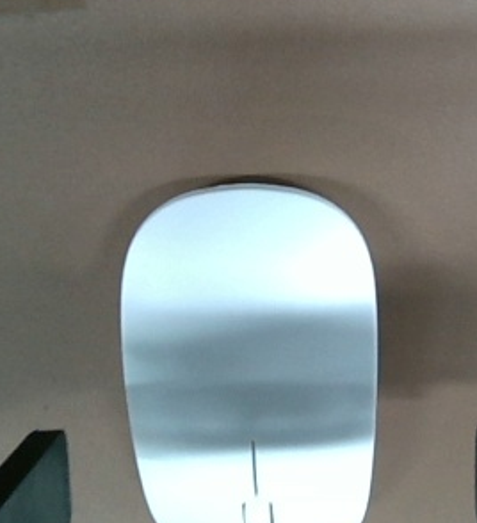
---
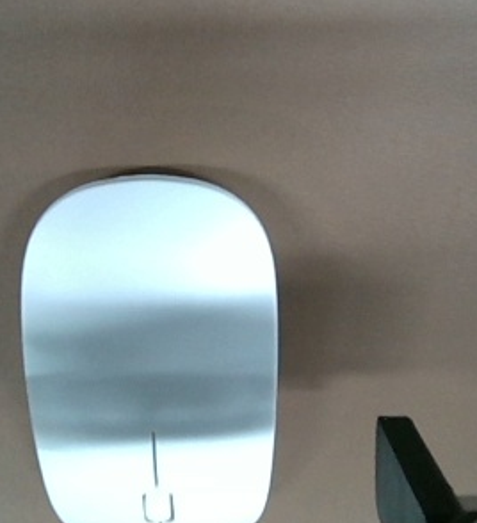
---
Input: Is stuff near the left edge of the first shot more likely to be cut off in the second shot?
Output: yes
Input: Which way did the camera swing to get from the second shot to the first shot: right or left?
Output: left
